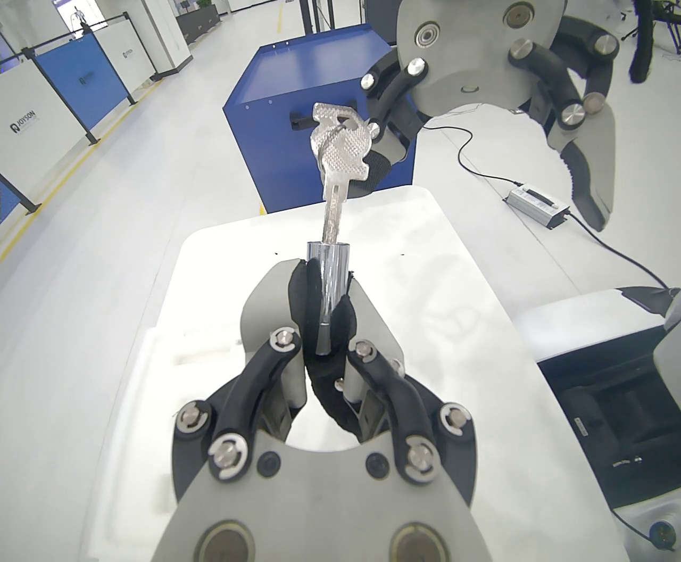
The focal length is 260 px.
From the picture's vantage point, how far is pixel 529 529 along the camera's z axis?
0.233 m

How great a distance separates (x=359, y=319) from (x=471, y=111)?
8.678ft

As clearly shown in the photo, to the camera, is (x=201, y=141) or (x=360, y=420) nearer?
(x=360, y=420)

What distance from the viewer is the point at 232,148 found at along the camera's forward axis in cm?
222.6

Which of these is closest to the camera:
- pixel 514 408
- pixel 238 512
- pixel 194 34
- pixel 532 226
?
pixel 238 512

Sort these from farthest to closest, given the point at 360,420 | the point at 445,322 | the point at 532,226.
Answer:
the point at 532,226 > the point at 445,322 > the point at 360,420

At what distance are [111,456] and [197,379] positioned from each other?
140 mm

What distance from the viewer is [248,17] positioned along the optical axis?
5.848 m

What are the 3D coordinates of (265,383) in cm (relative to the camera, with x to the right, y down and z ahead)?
(-1.8, 2.9, 7.5)

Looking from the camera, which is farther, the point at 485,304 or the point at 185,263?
the point at 185,263

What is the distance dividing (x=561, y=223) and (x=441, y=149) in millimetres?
914

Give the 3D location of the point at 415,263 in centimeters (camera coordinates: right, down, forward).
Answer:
(16.2, -4.0, 46.1)

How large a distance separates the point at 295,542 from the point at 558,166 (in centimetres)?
213.3

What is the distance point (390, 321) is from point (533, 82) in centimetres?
33.6

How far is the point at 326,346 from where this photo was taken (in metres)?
0.108

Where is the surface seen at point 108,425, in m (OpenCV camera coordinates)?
(-0.894, 0.573, 0.980)

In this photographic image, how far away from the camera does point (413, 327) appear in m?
0.390

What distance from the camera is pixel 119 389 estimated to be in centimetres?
106.9

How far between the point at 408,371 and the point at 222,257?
0.439 meters

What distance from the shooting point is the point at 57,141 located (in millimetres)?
2683

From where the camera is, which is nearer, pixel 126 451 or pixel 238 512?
pixel 238 512

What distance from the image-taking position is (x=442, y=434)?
0.222ft

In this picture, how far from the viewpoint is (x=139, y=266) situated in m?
1.525
